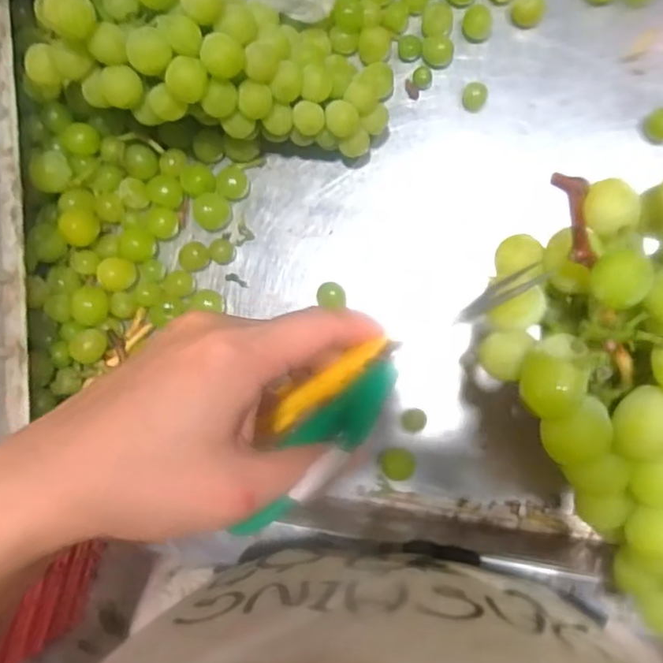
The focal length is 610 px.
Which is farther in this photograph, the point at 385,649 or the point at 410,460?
the point at 410,460

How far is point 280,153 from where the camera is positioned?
0.482 metres

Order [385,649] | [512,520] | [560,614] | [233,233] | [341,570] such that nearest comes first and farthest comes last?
[385,649] → [341,570] → [560,614] → [512,520] → [233,233]

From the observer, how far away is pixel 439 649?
0.180 metres

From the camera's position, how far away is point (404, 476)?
0.449 meters

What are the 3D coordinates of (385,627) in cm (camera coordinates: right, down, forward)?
(1.8, 9.5, 19.6)

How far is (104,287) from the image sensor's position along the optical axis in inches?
18.92

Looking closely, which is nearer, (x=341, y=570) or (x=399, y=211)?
(x=341, y=570)

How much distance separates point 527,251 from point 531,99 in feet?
0.846

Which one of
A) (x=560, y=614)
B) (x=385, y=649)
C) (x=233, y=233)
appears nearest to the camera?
(x=385, y=649)

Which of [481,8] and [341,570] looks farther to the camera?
[481,8]

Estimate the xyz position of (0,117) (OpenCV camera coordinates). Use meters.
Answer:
(-0.222, -0.145, 0.430)

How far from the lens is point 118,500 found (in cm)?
20.7

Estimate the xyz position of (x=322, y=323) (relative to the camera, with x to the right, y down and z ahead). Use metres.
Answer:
(-0.003, -0.003, 0.233)

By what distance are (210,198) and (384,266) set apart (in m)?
0.145

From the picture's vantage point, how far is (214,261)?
0.483 meters

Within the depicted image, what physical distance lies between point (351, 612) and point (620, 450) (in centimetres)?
11.7

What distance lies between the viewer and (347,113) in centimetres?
41.9

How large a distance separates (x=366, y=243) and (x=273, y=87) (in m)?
0.133

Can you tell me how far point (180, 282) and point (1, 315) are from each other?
4.77 inches

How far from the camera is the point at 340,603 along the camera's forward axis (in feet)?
0.702

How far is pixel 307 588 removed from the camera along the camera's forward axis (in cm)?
22.6

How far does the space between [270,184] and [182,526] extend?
12.89 inches
